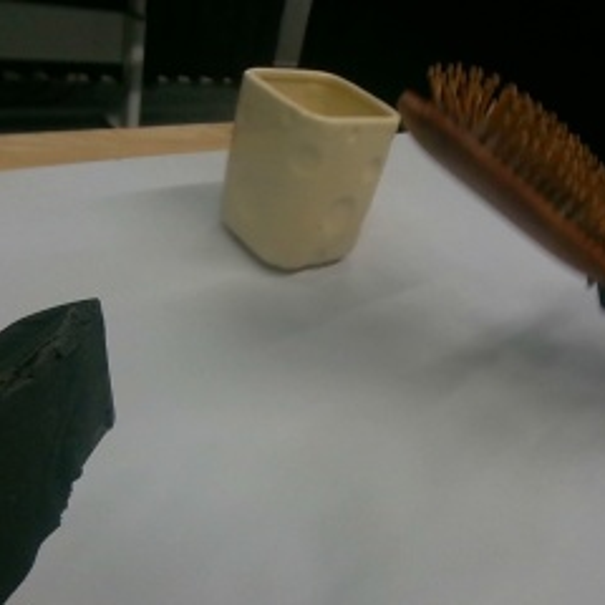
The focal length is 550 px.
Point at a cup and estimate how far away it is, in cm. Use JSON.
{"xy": [313, 132], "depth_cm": 30.9}
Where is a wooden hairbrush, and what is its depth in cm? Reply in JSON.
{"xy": [482, 127], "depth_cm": 24.4}
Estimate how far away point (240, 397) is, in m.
0.275
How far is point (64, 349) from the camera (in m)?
0.077
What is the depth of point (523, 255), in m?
0.501
